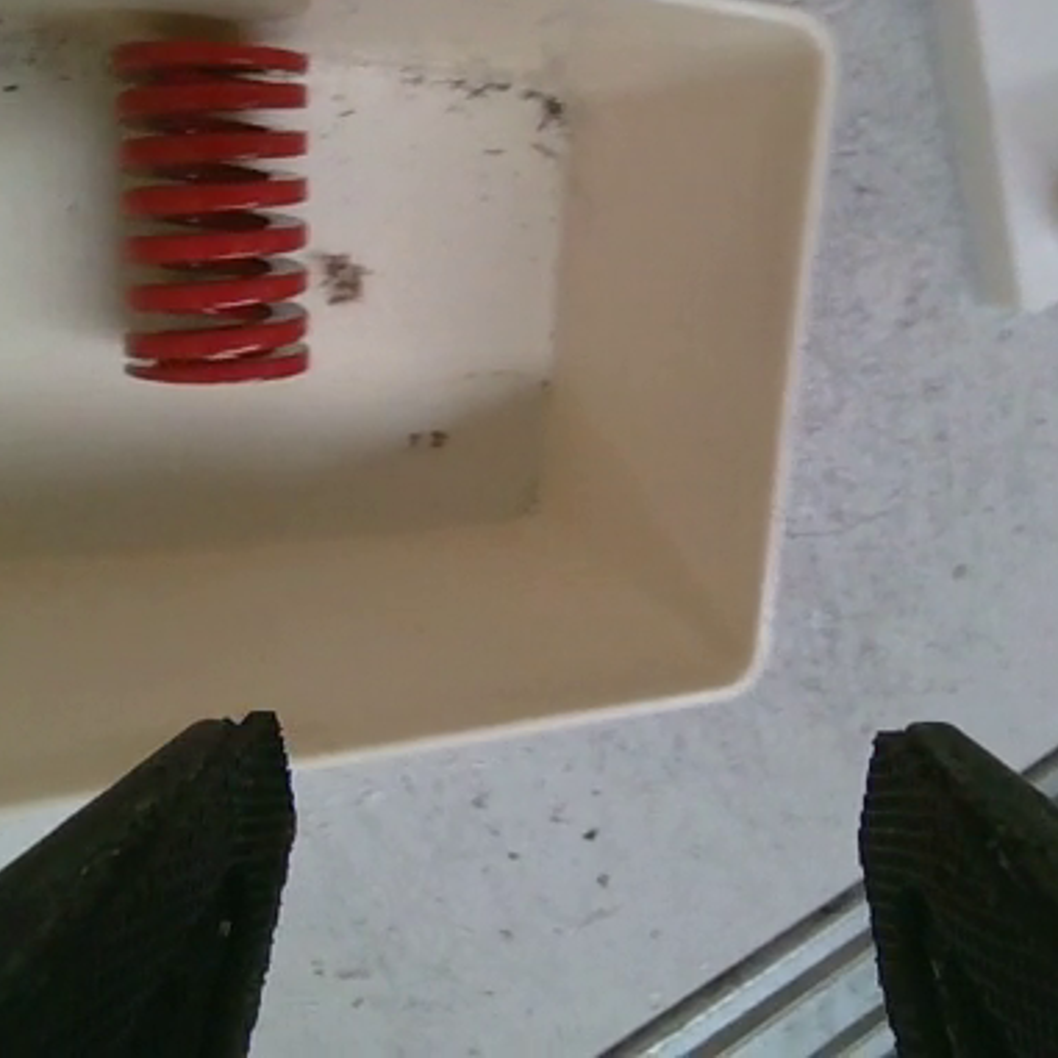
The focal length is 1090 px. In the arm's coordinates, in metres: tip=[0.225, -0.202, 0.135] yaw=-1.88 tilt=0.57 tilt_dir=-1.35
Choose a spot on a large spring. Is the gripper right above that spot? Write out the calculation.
Large spring: at (215, 237)
Where the gripper would land: (268, 479)
Error right in the image ≈ -0.012 m
Error up in the image ≈ 0.047 m
Image right, in the arm's axes = (cos(yaw), sin(yaw)) = (cos(-1.88), sin(-1.88)) = (-0.304, -0.953)
Image up, in the arm's axes = (-sin(yaw), cos(yaw)) = (0.953, -0.304)
Move = error right * image right + error up * image up = -0.012 * (-0.304, -0.953) + 0.047 * (0.953, -0.304) = (0.048, -0.003) m
Goal = tip + move = (0.225, -0.202) + (0.048, -0.003) = (0.273, -0.205) m
Length of the move = sqrt(0.048^2 + (-0.003)^2) = 0.048 m
Lined up (within 0.02 m)? 0.048 >= 0.02, so no
